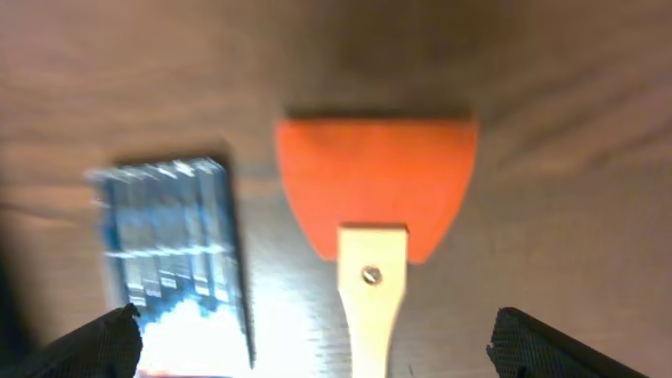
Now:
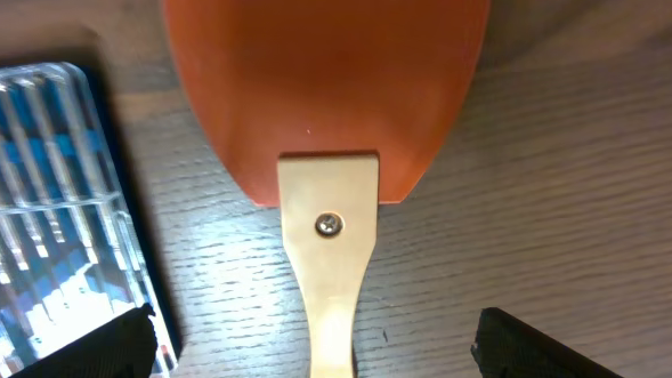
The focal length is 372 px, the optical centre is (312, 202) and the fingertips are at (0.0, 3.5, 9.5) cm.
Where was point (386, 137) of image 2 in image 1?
[412, 214]
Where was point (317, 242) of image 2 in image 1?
[363, 288]
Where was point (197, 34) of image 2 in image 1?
[296, 150]
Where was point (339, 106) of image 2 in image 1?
[381, 194]
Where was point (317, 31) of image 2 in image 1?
[368, 149]
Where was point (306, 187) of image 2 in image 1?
[357, 246]
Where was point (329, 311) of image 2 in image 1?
[368, 344]
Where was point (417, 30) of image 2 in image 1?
[430, 153]
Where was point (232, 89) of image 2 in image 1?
[312, 180]
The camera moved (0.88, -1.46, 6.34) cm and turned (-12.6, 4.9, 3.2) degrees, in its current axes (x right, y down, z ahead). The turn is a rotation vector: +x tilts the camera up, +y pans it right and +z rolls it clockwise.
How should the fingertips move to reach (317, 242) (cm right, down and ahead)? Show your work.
Match in image 1: (363, 288)
Lens distortion: small
Corrected for the turn = (363, 288) rotated by (12.6, -4.9, -3.2) degrees = (332, 202)
Shift in y = 202 − 242 = -40 px
Pixels from centre = 202 − 202 = 0 px
Depth = (focal length × move down − pixels from centre × move ahead) / shift = (372 × (-1.46) − 0 × 6.34) / (-40) = (-543.12 − 0) / (-40) = -543.12 / (-40) = 13.6 cm
Right of the camera = (x − centre x) × depth / focal length = (317 − 312) × 13.6 / 372 = 0.2 cm
Down from the camera = (y − centre y) × depth / focal length = (242 − 202) × 13.6 / 372 = 1.5 cm
From the fingertips = (right, down, depth) − fingertips = (0.2, 1.5, 13.6) − (0.0, 3.5, 9.5) = (0.2, -2.0, 4.1) cm
Would the fingertips close on that exact spot? no
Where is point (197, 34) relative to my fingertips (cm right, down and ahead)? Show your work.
Match in image 1: (296, 150)
Lens distortion: small
Corrected for the turn = (296, 150) rotated by (12.6, -4.9, -3.2) degrees = (256, 64)
Shift in x = 256 − 197 = 59 px
Pixels from centre = 256 − 312 = -56 px
Depth = (focal length × move right − pixels from centre × move ahead) / shift = (372 × 0.88 − (-56) × 6.34) / 59 = (327.36 − (-355.04)) / 59 = 682.4 / 59 = 11.6 cm
Right of the camera = (x − centre x) × depth / focal length = (197 − 312) × 11.6 / 372 = -3.6 cm
Down from the camera = (y − centre y) × depth / focal length = (34 − 202) × 11.6 / 372 = -5.2 cm
From the fingertips = (right, down, depth) − fingertips = (-3.6, -5.2, 11.6) − (0.0, 3.5, 9.5) = (-3.6, -8.7, 2.1) cm
Would the fingertips close on that exact spot? no
